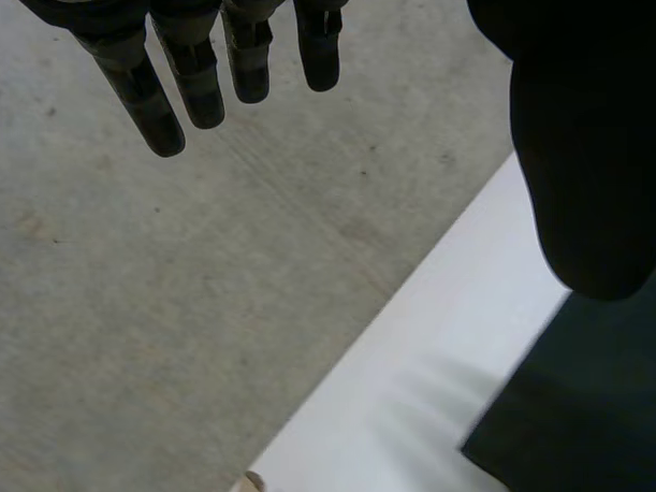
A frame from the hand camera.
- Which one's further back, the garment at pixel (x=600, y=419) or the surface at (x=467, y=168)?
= surface at (x=467, y=168)
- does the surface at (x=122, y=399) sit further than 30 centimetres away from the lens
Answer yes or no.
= Yes.
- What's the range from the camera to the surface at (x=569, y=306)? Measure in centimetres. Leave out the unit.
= 29.2
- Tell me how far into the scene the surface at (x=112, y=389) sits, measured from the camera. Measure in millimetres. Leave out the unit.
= 523
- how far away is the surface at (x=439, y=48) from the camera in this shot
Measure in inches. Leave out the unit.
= 25.7
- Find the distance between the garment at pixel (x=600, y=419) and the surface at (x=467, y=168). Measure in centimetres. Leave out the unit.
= 49.3
